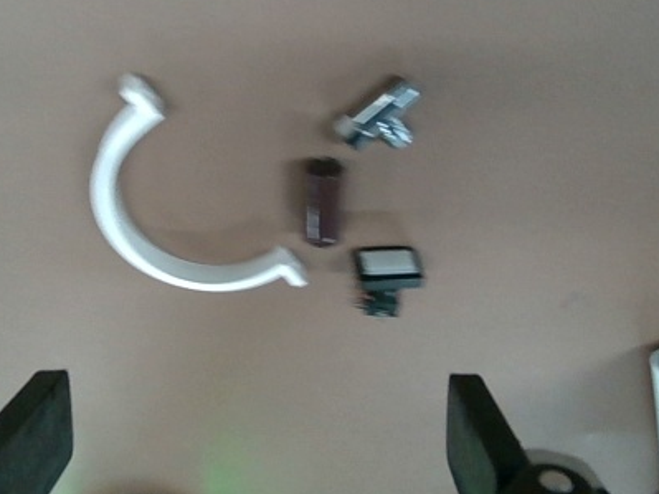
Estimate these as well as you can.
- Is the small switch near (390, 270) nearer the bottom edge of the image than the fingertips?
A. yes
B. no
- B. no
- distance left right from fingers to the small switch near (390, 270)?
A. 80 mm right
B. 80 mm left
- A. 80 mm right
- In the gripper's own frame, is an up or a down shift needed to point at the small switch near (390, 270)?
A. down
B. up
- A. down
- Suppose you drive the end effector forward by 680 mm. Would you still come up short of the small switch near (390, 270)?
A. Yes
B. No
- B. No
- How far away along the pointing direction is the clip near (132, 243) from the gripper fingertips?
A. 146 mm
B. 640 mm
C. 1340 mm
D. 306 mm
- D. 306 mm
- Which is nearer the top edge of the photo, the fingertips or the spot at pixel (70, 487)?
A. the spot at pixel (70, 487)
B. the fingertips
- B. the fingertips
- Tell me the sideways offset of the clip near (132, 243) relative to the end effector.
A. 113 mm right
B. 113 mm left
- B. 113 mm left
